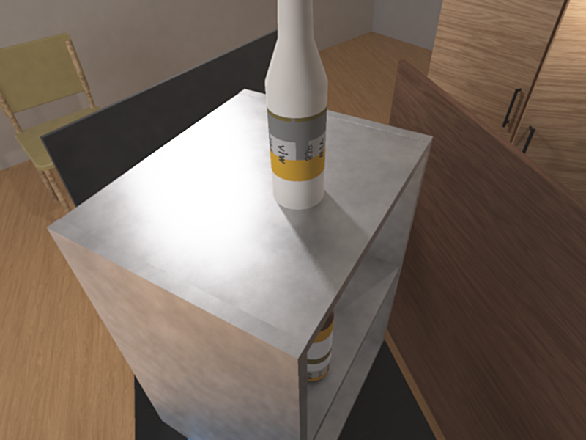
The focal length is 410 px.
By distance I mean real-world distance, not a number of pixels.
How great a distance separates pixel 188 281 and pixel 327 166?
23.1cm

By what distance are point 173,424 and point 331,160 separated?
0.588 m

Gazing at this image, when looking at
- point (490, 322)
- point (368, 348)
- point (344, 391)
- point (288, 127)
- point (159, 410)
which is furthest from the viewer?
point (490, 322)

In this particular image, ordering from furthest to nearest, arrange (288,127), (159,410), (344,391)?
(344,391)
(159,410)
(288,127)

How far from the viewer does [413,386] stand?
155.8cm

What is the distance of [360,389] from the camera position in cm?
83.6

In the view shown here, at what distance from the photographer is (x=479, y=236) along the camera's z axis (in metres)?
1.001

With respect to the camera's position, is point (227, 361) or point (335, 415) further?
point (335, 415)

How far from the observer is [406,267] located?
4.699ft

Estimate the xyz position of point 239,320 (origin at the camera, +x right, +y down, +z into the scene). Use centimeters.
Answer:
(-4.7, 8.8, 36.0)

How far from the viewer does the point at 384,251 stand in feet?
2.402

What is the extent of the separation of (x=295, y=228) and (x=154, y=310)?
17.3cm

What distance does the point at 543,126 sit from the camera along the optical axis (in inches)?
49.01

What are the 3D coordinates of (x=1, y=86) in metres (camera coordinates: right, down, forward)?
(-1.377, -0.627, 1.943)

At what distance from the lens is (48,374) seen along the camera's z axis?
5.331ft

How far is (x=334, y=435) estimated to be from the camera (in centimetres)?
77.3

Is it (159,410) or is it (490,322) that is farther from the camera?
(490,322)

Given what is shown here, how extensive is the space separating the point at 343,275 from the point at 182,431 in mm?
573

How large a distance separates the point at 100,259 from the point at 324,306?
9.34 inches

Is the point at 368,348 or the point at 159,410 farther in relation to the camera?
the point at 368,348

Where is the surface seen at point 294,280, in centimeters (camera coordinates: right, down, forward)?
(0.2, 5.8, 39.2)

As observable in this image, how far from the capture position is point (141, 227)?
450 millimetres

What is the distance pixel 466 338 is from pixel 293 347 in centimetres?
97.5
